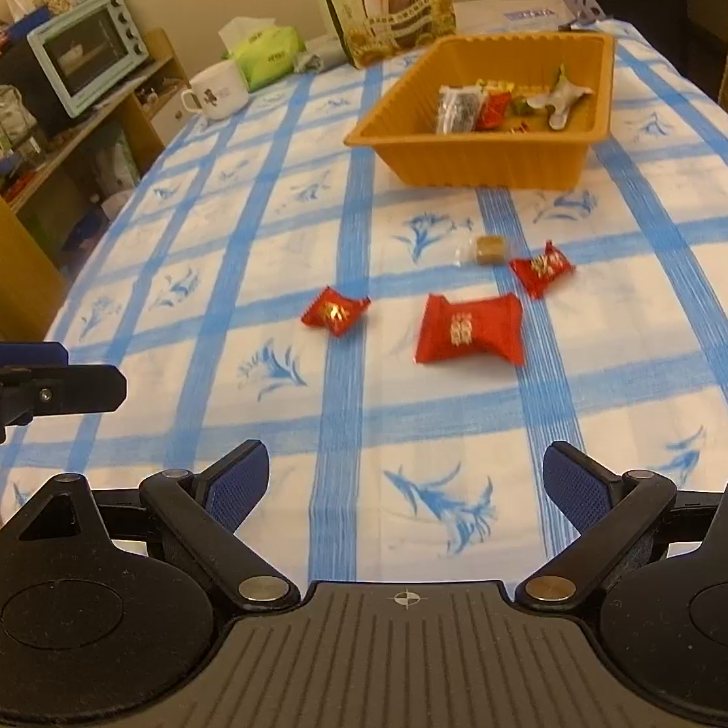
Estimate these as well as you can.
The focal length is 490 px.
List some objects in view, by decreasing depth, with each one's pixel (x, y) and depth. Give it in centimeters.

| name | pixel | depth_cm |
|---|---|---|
| green snack bag | [267, 55] | 76.0 |
| white mug | [219, 91] | 68.7 |
| orange plastic basket | [399, 127] | 44.2 |
| red candy packet | [492, 116] | 43.6 |
| red candy packet | [331, 311] | 32.9 |
| red candy packet | [536, 273] | 31.3 |
| red candy packet | [449, 330] | 29.0 |

